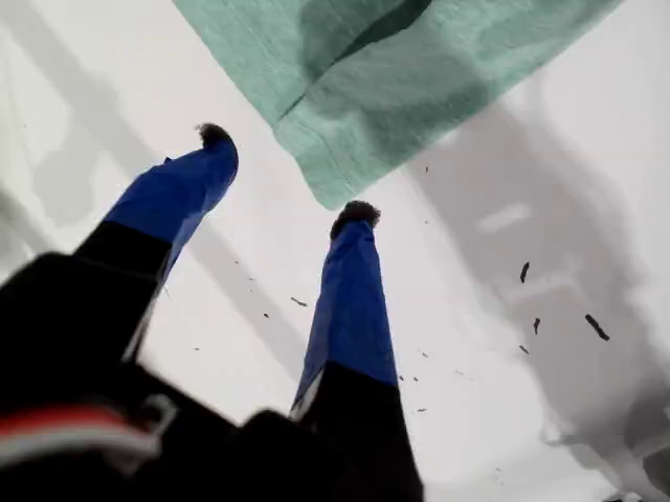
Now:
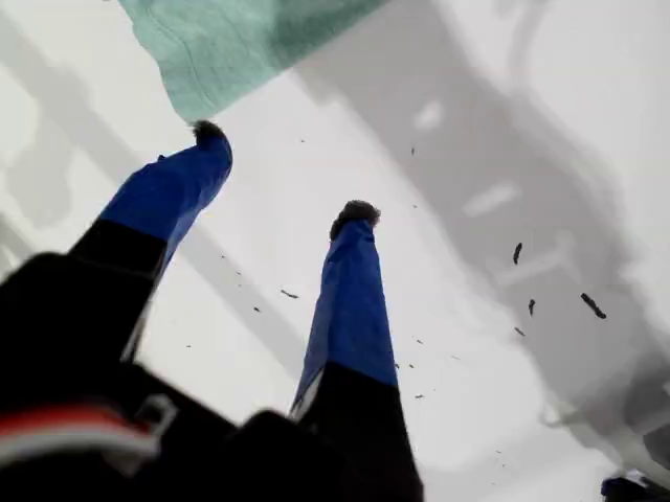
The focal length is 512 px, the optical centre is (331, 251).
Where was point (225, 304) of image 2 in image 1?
[236, 310]
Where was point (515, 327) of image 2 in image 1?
[520, 345]
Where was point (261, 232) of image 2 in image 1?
[276, 241]
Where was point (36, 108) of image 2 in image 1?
[66, 111]
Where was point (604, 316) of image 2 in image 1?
[607, 337]
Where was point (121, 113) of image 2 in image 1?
[149, 120]
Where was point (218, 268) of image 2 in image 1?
[231, 273]
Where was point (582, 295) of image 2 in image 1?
[586, 316]
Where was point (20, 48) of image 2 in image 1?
[55, 53]
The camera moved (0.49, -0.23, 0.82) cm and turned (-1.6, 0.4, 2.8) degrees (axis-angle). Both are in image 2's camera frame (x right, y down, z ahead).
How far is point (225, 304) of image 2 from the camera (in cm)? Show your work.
In image 1: (236, 310)
Lens distortion: small
Corrected for the turn = (236, 310) rotated by (1.6, -0.4, -2.8) degrees = (235, 300)
Parallax in x = 235 − 225 = 10 px
Pixels from centre = 235 − 331 = -96 px
Depth = (focal length × move right − pixels from centre × move ahead) / parallax = (512 × 0.49 − (-96) × 0.82) / 10 = (250.88 − (-78.72)) / 10 = 329.6 / 10 = 33.0 cm
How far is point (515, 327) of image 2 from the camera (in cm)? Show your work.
In image 1: (520, 345)
Lens distortion: small
Corrected for the turn = (520, 345) rotated by (1.6, -0.4, -2.8) degrees = (519, 321)
Parallax in y = 321 − 327 = -6 px, too small to triangulate
Estimated depth ≈ 26.1 cm
